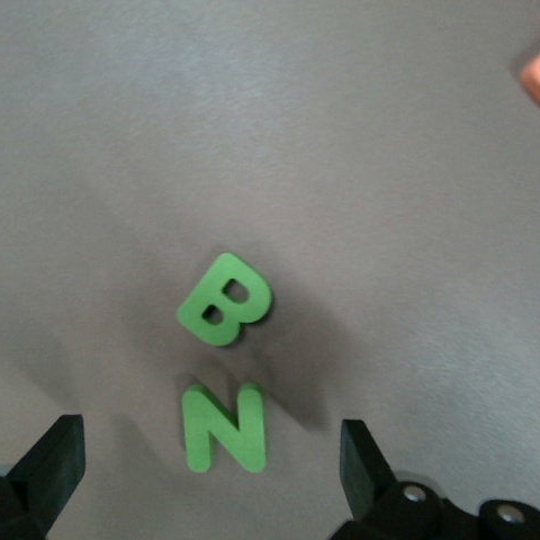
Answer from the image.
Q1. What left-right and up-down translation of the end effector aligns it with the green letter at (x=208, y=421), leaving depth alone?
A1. Left 0.1 centimetres, up 0.9 centimetres

